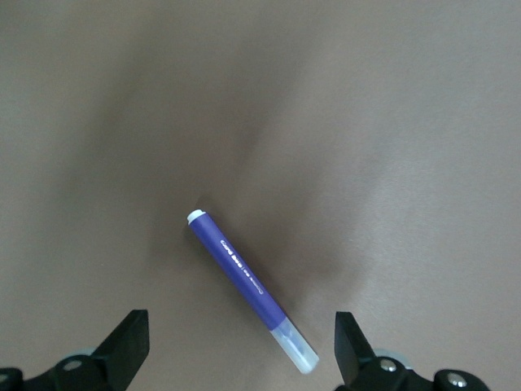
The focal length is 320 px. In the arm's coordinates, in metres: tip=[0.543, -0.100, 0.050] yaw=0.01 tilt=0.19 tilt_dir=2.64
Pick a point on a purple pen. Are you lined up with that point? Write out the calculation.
Purple pen: pixel (251, 288)
Spot straight below the gripper: (259, 291)
Gap right in the image ≈ -0.006 m
Gap up in the image ≈ 0.002 m
Image right, in the arm's axes = (cos(yaw), sin(yaw)) = (cos(0.01), sin(0.01)) = (1.000, 0.010)
Image up, in the arm's axes = (-sin(yaw), cos(yaw)) = (-0.010, 1.000)
Move = gap right × image right + gap up × image up = -0.006 × (1.000, 0.010) + 0.002 × (-0.010, 1.000) = (-0.006, 0.002) m
Target = tip + move = (0.543, -0.100) + (-0.006, 0.002) = (0.537, -0.098) m
Length of the move = √((-0.006)² + 0.002²) = 0.006 m
Lined up (within 0.02 m)? 0.006 < 0.02, so yes
